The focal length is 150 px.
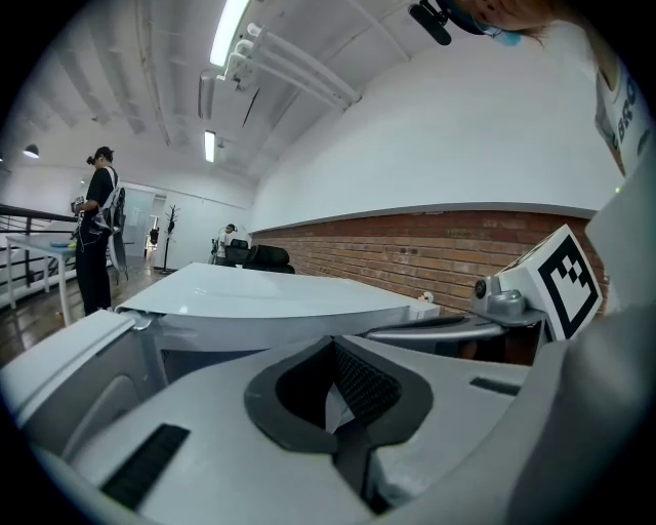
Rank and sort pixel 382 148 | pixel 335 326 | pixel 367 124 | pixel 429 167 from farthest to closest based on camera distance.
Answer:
1. pixel 367 124
2. pixel 382 148
3. pixel 429 167
4. pixel 335 326

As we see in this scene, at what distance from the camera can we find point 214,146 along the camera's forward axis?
230.9 cm

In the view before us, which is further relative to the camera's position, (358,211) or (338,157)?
(338,157)

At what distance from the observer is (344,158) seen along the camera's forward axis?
1.25 metres

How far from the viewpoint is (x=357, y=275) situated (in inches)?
45.67

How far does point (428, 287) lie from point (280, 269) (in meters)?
1.21

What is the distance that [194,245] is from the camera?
128.07 inches

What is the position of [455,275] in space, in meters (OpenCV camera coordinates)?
(0.641, 0.080, 0.659)

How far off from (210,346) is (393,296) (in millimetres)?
320

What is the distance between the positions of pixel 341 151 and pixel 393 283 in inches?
50.02

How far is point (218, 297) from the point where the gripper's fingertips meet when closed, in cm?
12.1

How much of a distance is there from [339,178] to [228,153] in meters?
3.41

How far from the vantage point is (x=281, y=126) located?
2106mm

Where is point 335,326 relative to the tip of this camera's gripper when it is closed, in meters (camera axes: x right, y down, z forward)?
(-0.001, 0.021, 0.053)

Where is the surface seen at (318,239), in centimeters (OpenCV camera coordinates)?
(-11.6, -21.2, 160.5)

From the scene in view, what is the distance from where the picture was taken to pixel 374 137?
100.5 centimetres

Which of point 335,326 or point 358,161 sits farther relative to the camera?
point 358,161

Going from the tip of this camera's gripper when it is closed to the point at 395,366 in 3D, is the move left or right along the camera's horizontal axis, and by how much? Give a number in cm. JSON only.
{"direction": "right", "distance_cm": 2.2}

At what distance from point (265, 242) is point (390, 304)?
3.14 m

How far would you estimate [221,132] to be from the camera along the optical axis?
2.03 m

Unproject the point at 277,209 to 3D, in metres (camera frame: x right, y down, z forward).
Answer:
(-0.849, -0.816, 2.396)

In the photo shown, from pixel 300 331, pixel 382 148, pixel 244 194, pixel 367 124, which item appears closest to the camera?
pixel 300 331

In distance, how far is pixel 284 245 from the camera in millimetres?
2261

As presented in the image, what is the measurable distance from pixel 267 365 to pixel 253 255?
1.35m

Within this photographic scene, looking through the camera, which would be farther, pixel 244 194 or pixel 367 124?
pixel 244 194

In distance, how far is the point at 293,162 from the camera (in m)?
2.21

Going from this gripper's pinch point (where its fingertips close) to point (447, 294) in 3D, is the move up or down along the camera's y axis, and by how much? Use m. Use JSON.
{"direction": "down", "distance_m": 0.128}
